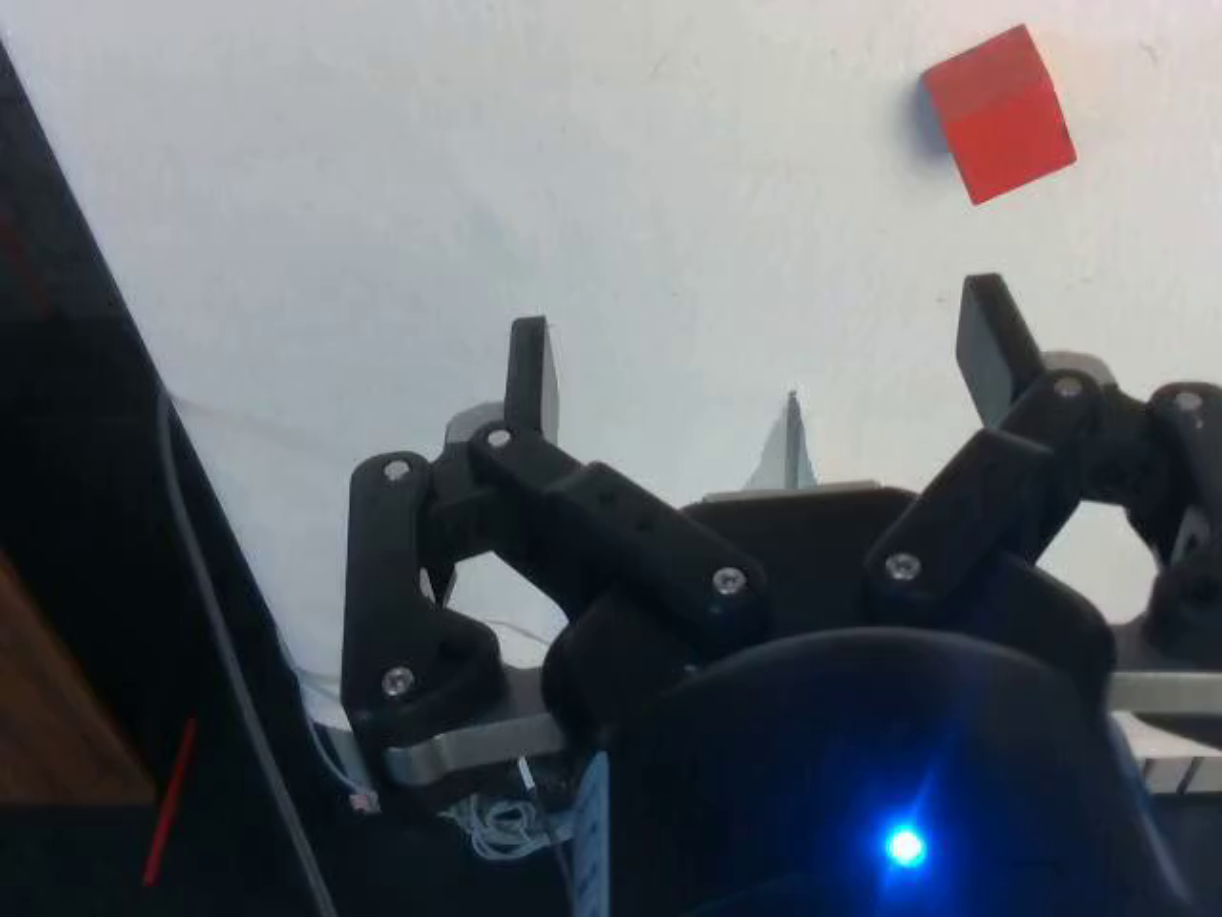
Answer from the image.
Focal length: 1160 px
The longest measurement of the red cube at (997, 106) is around 6.7cm.
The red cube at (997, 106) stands 5.4cm high.
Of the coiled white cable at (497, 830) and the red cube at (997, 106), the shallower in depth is the red cube.
